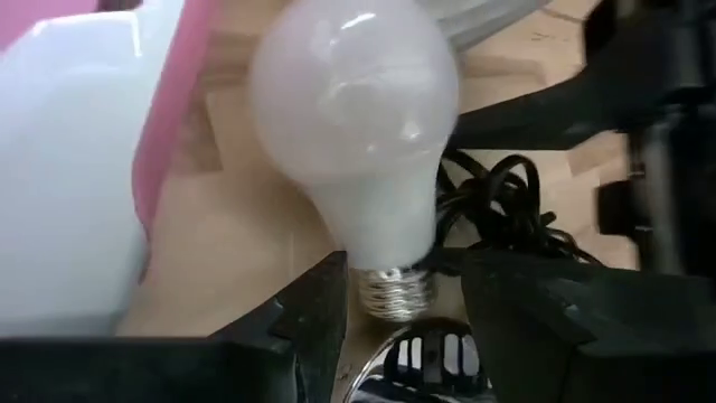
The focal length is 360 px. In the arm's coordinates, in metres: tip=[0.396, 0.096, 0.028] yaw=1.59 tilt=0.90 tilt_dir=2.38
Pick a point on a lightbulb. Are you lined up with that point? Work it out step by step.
Lightbulb: at (358, 123)
Where the gripper would land if lowered vertically: (391, 269)
Offset right in the image ≈ -0.028 m
Offset up in the image ≈ 0.032 m
Image right, in the arm's axes = (cos(yaw), sin(yaw)) = (cos(1.59), sin(1.59)) = (-0.019, 1.000)
Image up, in the arm's axes = (-sin(yaw), cos(yaw)) = (-1.000, -0.019)
Move = offset right × image right + offset up × image up = -0.028 × (-0.019, 1.000) + 0.032 × (-1.000, -0.019) = (-0.031, -0.029) m
New position = tip + move = (0.396, 0.096) + (-0.031, -0.029) = (0.365, 0.067) m
Length of the move = √((-0.031)² + (-0.029)²) = 0.042 m
Lined up (within 0.02 m)? 0.042 ≥ 0.02, so no
